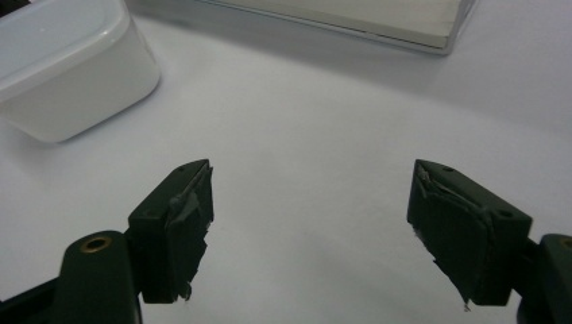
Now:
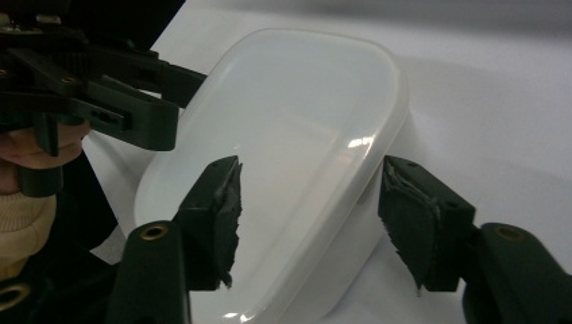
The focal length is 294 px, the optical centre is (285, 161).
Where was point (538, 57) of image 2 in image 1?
[250, 58]
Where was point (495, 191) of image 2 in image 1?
[214, 119]
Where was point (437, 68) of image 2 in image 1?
[207, 58]
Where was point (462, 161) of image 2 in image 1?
[204, 105]
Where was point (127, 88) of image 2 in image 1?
out of view
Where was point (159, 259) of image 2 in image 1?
on the gripper
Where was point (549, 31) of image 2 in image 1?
[258, 47]
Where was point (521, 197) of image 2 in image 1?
[223, 121]
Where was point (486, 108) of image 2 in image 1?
[222, 80]
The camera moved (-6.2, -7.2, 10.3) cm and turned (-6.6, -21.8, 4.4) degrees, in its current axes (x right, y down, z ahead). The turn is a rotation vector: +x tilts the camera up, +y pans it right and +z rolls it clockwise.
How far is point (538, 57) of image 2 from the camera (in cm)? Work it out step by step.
In image 1: (250, 58)
Lens distortion: small
Corrected for the turn = (250, 58) rotated by (6.6, 21.8, -4.4) degrees = (355, 14)
Disparity in x = 355 − 538 = -183 px
Pixels from centre = 355 − 285 = 70 px
Depth = (focal length × move right − pixels from centre × move ahead) / disparity = (294 × (-6.2) − 70 × 10.3) / (-183) = (-1822.8 − 721) / (-183) = -2543.8 / (-183) = 13.9 cm
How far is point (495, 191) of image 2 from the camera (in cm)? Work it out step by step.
In image 1: (214, 119)
Lens distortion: small
Corrected for the turn = (214, 119) rotated by (6.6, 21.8, -4.4) degrees = (323, 86)
Disparity in x = 323 − 495 = -172 px
Pixels from centre = 323 − 285 = 38 px
Depth = (focal length × move right − pixels from centre × move ahead) / disparity = (294 × (-6.2) − 38 × 10.3) / (-172) = (-1822.8 − 391.4) / (-172) = -2214.2 / (-172) = 12.9 cm
